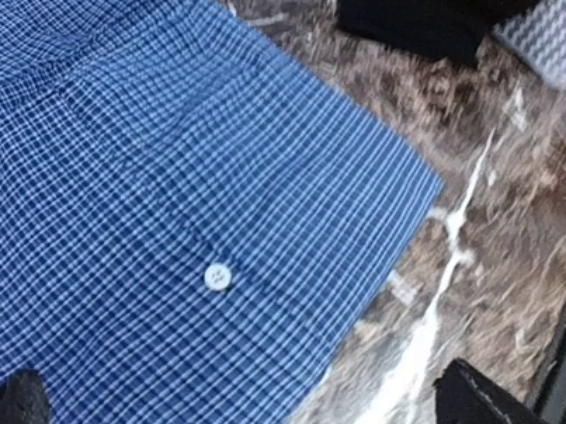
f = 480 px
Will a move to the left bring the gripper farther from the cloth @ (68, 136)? No
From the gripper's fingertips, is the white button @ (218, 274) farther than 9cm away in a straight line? Yes
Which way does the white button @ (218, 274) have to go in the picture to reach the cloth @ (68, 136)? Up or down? Up
